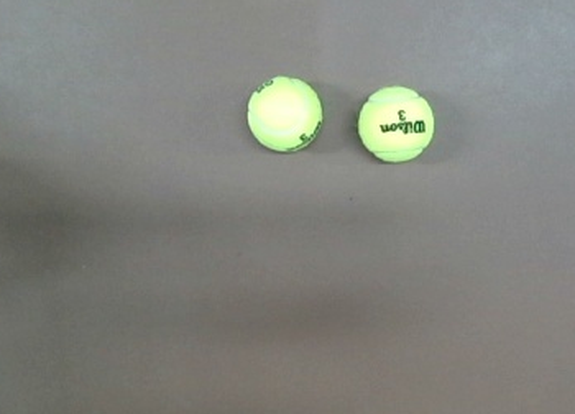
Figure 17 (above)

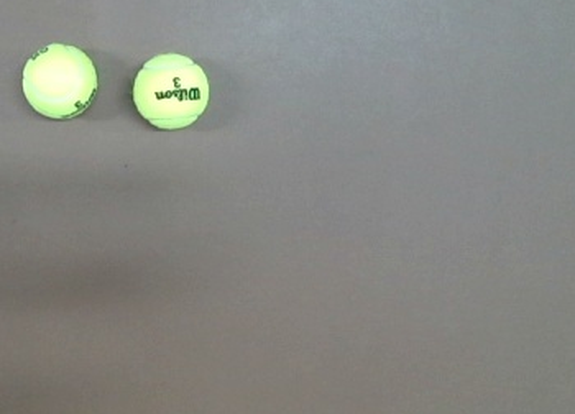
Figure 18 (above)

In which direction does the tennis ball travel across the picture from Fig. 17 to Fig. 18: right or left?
left
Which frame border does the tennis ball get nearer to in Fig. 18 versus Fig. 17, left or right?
left
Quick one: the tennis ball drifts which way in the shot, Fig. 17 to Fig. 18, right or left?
left
